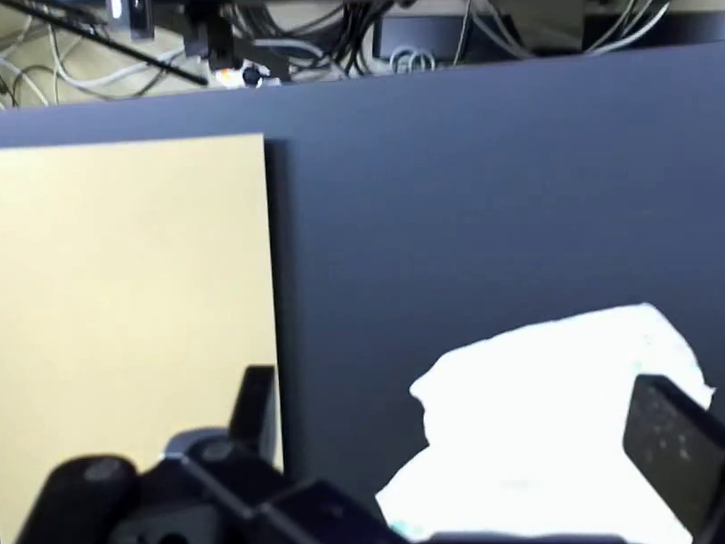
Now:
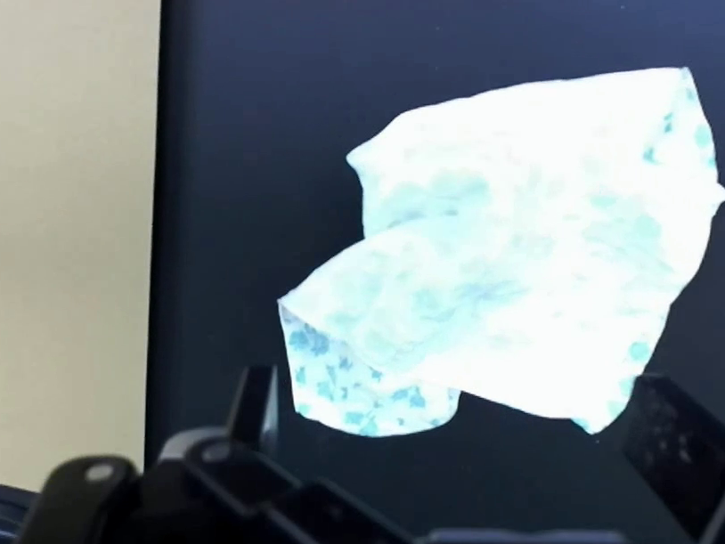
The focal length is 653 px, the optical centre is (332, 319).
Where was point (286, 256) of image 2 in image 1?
[379, 463]
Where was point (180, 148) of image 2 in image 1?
[296, 392]
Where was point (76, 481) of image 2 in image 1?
on the gripper
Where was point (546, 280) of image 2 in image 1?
[584, 469]
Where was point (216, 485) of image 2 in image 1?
on the gripper
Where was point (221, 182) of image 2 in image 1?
[326, 413]
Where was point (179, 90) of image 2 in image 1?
[292, 355]
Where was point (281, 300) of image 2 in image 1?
[379, 497]
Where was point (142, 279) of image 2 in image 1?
hidden
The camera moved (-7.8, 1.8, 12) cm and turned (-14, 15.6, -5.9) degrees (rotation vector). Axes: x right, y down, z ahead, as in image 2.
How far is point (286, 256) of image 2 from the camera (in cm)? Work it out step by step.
Same point in image 1: (379, 463)
Lens distortion: small
Without the rotation = (379, 463) rotated by (14, -15.6, 5.9) degrees = (193, 296)
Shift in x = 193 - 286 = -93 px
Pixels from centre = 193 - 332 = -139 px
Depth = (focal length × move right - pixels from centre × move ahead) / shift = (653 × (-7.8) - (-139) × 12) / (-93) = (-5093.4 - (-1668)) / (-93) = -3425.4 / (-93) = 36.8 cm
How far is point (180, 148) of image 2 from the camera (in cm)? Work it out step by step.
Same point in image 1: (296, 392)
Lens distortion: small
Without the rotation = (296, 392) rotated by (14, -15.6, 5.9) degrees = (110, 216)
Shift in x = 110 - 180 = -70 px
Pixels from centre = 110 - 332 = -222 px
Depth = (focal length × move right - pixels from centre × move ahead) / shift = (653 × (-7.8) - (-222) × 12) / (-70) = (-5093.4 - (-2664)) / (-70) = -2429.4 / (-70) = 34.7 cm
